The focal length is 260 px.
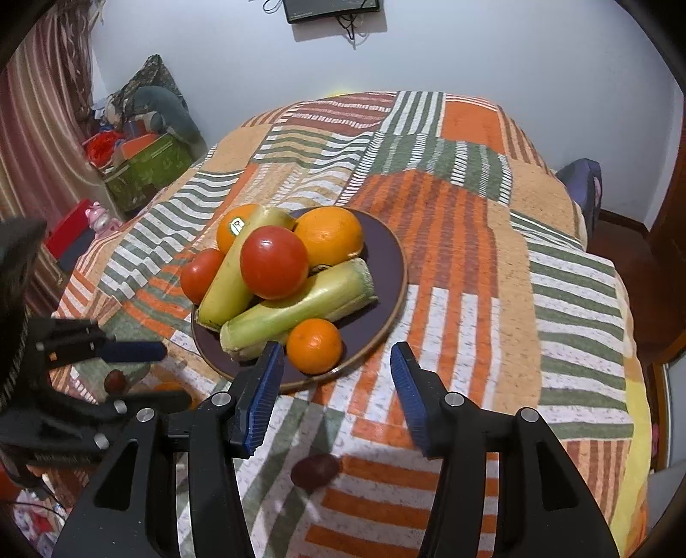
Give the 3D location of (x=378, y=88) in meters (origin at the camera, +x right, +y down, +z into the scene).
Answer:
(0.194, -0.890, 0.954)

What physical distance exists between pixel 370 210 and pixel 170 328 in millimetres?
245

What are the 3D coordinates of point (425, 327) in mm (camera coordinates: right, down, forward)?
(64, 30, 179)

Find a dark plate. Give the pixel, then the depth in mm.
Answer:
(388, 258), 211 mm

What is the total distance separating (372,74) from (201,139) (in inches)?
41.97

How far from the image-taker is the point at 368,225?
243 millimetres

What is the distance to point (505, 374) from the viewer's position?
5.57 inches

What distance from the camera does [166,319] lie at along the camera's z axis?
23.4 cm

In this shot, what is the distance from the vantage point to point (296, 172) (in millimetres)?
374

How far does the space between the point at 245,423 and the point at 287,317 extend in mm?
107

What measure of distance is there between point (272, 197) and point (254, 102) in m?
1.176

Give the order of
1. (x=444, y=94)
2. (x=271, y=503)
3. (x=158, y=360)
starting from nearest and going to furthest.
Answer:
(x=271, y=503) < (x=158, y=360) < (x=444, y=94)

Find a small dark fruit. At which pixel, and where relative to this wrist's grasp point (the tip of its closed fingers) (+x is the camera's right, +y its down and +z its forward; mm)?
(314,470), offset (-12, 64, -12)

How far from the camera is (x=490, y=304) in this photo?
0.588 feet

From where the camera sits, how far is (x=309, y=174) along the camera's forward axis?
37.1cm

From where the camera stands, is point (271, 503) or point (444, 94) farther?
point (444, 94)

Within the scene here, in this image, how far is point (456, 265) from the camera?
0.209 meters

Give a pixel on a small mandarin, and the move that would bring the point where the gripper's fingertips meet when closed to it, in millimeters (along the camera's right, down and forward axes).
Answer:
[314,346], offset (-13, -1, 24)

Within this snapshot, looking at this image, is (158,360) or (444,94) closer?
(158,360)

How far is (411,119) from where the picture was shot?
40.1 cm
